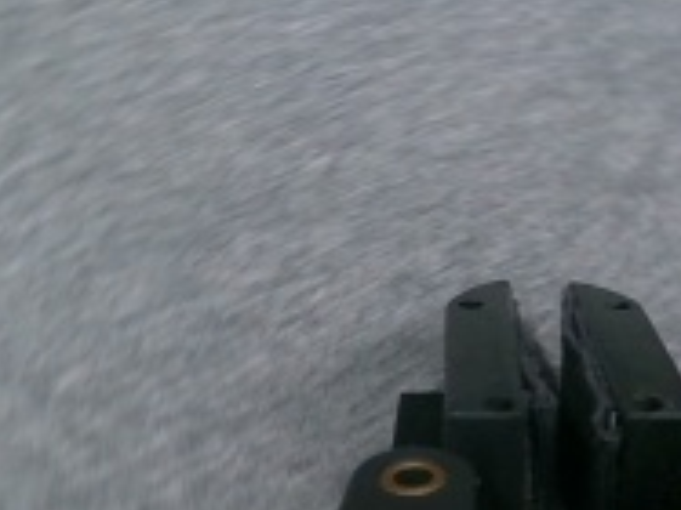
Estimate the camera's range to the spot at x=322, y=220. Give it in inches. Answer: 4.5 inches, roughly.
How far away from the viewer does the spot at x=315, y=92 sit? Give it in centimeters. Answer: Roughly 12.9 centimeters.
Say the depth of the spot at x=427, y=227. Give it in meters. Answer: About 0.111 meters from the camera.
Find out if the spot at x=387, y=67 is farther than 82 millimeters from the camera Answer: Yes
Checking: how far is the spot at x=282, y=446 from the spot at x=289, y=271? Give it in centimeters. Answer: The distance is about 2.4 centimeters.
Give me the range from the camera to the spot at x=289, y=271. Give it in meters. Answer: Looks like 0.109 meters.
